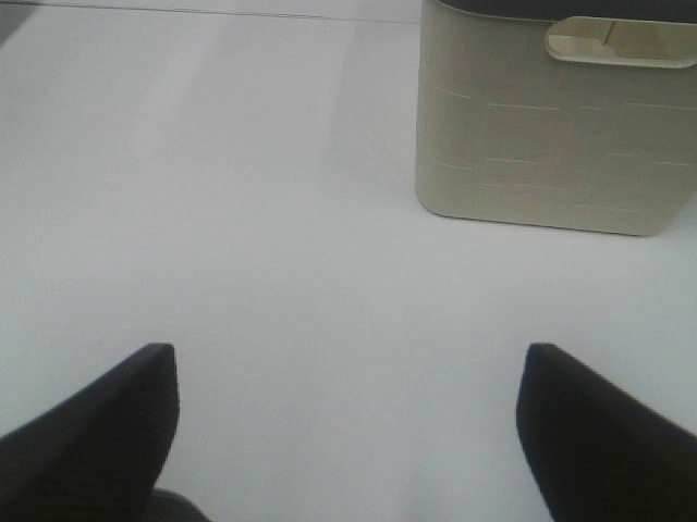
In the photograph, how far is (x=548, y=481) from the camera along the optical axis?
0.352 ft

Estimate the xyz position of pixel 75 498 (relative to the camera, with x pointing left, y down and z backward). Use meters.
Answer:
(0.039, 0.036, -0.078)

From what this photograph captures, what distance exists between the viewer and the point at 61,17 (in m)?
0.68

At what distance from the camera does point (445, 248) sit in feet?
1.47

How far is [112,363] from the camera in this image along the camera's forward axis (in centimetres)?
38.2

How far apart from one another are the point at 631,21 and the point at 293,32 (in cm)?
44.1

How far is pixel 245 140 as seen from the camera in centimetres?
53.3

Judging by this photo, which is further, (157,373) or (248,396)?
(248,396)

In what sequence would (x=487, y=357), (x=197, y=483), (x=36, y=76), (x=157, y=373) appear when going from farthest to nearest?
(x=36, y=76) > (x=487, y=357) > (x=197, y=483) > (x=157, y=373)

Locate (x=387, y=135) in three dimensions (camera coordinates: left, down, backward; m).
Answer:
(-0.038, -0.106, -0.541)

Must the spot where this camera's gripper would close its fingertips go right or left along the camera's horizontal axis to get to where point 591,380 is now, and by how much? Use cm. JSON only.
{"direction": "right", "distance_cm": 4.3}

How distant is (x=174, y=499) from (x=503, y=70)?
1.067 feet

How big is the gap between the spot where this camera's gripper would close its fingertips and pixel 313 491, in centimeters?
24.4

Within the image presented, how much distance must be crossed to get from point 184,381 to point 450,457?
0.600ft

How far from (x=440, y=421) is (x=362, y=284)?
119mm

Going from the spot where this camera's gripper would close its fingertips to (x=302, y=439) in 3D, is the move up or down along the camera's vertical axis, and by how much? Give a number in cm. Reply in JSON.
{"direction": "down", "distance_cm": 9.6}

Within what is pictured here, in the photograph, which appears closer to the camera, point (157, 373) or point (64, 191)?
point (157, 373)

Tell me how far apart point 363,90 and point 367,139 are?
81 millimetres

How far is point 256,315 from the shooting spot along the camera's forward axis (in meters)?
0.41

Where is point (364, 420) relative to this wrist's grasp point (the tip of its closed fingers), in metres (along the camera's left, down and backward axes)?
(-0.010, 0.086, -0.238)

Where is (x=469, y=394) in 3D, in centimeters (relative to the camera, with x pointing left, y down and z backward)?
(-8.2, 10.3, -37.0)

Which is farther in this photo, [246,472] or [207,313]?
[207,313]

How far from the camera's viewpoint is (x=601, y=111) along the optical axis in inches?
13.77

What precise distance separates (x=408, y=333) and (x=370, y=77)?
0.32 meters

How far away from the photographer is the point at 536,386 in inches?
4.40

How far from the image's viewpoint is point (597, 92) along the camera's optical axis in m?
0.34

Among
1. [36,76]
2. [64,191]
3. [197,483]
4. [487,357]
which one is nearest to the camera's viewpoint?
[197,483]
